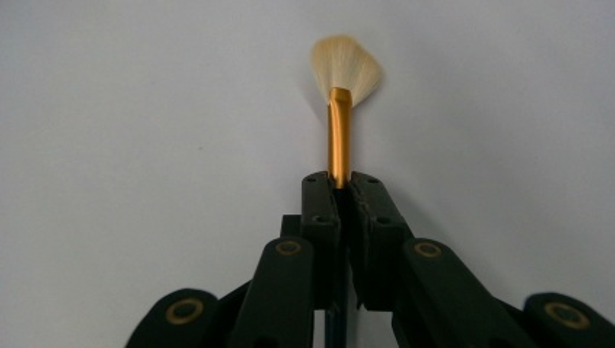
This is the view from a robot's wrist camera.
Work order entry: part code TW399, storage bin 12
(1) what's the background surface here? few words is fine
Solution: Plain pale grey-white surface
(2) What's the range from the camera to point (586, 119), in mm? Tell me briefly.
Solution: Approximately 108 millimeters.
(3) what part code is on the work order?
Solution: The part code on the work order is TW399.
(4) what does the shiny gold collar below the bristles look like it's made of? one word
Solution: Metal
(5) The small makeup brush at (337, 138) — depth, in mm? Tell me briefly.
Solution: The camera is 99 millimeters from the small makeup brush at (337, 138).
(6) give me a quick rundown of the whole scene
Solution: A black two-finger gripper is reaching in from the bottom of the frame and has a brush between its fingers. The brush has a fluffy cream head and a gold collar, pointing away from the gripper. The background is plain and pale, with nothing else of note on it.
